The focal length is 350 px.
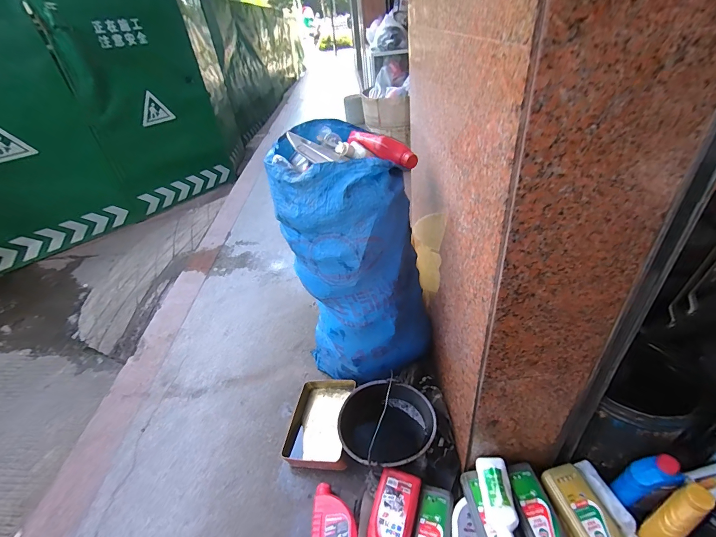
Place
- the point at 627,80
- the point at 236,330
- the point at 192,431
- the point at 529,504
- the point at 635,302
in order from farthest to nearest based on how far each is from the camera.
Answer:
the point at 236,330, the point at 192,431, the point at 529,504, the point at 635,302, the point at 627,80

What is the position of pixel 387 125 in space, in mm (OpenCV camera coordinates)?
(229, -1111, 2664)

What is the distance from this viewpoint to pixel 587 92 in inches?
15.39

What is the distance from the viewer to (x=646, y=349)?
0.98m

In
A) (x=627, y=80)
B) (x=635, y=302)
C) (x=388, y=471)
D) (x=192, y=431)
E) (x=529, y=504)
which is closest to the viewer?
(x=627, y=80)

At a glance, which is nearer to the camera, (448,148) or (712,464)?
(448,148)

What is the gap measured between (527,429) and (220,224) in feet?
7.88

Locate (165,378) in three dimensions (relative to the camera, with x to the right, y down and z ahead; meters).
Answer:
(-0.809, 0.461, 1.479)

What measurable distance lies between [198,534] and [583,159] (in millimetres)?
1297

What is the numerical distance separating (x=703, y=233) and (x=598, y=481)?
0.67 metres

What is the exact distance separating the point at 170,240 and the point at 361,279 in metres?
2.12

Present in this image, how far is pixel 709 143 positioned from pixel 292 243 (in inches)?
32.70

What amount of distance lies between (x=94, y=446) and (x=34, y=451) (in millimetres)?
565

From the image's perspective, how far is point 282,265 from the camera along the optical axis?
2.06m

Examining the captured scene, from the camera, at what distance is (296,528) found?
99.6 centimetres

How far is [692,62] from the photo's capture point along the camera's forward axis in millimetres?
375

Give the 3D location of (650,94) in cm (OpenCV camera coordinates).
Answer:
(34.0, -20.3, 39.3)

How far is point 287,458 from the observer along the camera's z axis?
3.754 feet

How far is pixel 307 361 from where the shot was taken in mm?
1456

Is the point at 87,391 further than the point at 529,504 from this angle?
Yes

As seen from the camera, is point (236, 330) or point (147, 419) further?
point (236, 330)

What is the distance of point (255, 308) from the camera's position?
5.909 feet

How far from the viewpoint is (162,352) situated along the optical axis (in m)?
1.61
